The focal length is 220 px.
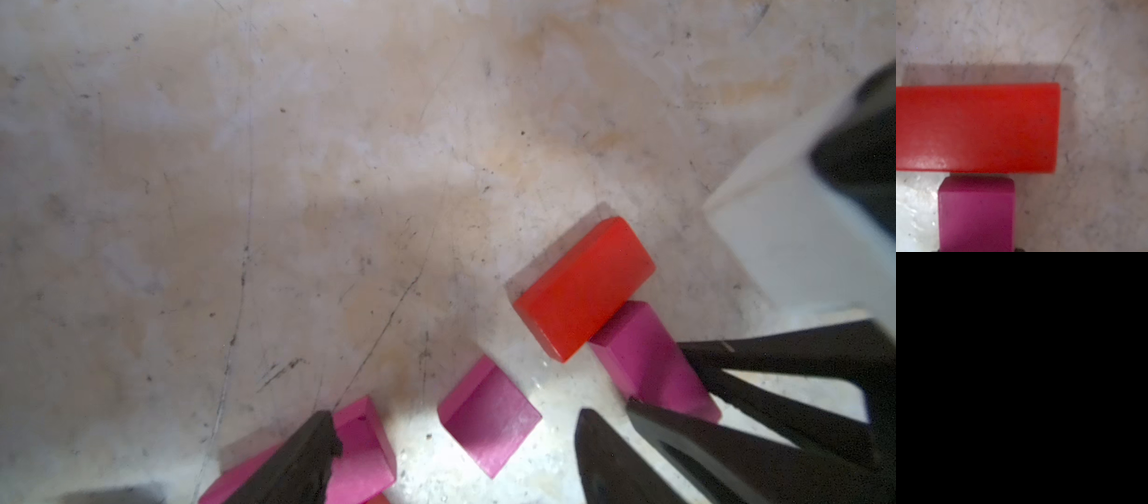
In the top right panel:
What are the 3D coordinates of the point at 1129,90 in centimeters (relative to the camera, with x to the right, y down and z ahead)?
(3.8, -1.2, 9.5)

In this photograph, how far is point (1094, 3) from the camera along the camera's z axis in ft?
0.30

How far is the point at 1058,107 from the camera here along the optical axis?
3.19 inches

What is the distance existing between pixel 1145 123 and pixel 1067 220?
0.156 ft

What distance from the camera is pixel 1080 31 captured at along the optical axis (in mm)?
91

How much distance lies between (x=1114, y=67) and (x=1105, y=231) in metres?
0.06

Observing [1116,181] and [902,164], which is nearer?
[902,164]

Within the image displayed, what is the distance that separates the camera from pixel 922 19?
84 millimetres

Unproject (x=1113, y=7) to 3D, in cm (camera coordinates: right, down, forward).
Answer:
(3.1, -3.9, 9.1)

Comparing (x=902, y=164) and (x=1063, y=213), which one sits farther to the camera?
(x=1063, y=213)

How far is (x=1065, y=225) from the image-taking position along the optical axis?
0.10m

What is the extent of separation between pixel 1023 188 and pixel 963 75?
0.05 m

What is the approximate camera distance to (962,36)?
8.6cm

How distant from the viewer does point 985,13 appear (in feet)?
0.28

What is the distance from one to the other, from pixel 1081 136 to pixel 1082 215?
0.107 feet

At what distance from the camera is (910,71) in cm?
8.6

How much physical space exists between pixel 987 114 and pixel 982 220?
0.126ft

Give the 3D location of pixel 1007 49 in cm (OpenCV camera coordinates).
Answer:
(-0.7, -2.8, 8.9)

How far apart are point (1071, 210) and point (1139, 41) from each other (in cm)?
6.5

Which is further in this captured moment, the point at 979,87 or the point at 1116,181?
the point at 1116,181

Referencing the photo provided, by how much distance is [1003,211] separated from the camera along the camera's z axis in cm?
8.3
